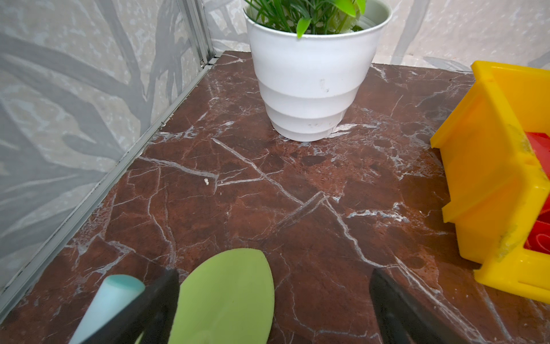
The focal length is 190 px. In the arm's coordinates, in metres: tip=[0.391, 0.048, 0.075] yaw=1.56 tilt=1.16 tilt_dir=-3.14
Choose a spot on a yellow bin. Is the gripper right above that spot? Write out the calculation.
Yellow bin: pixel (497, 181)
Spot straight below the gripper: (275, 302)
Offset right in the image: about 0.151 m
Offset up in the image: about 0.055 m
Image right, in the arm's axes = (cos(yaw), sin(yaw)) = (cos(1.56), sin(1.56)) = (0.011, 1.000)
Image up, in the arm's axes = (-sin(yaw), cos(yaw)) = (-1.000, 0.011)
Move = offset right * image right + offset up * image up = 0.151 * (0.011, 1.000) + 0.055 * (-1.000, 0.011) = (-0.053, 0.152) m
New position = tip + move = (0.391, 0.048) + (-0.053, 0.152) = (0.338, 0.200) m
Distance to move = sqrt((-0.053)^2 + 0.152^2) = 0.161 m
Lined up (within 0.02 m)? 0.161 >= 0.02, so no
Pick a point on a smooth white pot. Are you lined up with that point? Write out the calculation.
Smooth white pot: pixel (310, 70)
Spot straight below the gripper: (275, 302)
Offset right in the image: about 0.034 m
Offset up in the image: about 0.136 m
Image right, in the arm's axes = (cos(yaw), sin(yaw)) = (cos(1.56), sin(1.56)) = (0.011, 1.000)
Image up, in the arm's axes = (-sin(yaw), cos(yaw)) = (-1.000, 0.011)
Move = offset right * image right + offset up * image up = 0.034 * (0.011, 1.000) + 0.136 * (-1.000, 0.011) = (-0.136, 0.035) m
New position = tip + move = (0.391, 0.048) + (-0.136, 0.035) = (0.255, 0.083) m
Distance to move = sqrt((-0.136)^2 + 0.035^2) = 0.140 m
Lined up (within 0.02 m)? 0.140 >= 0.02, so no
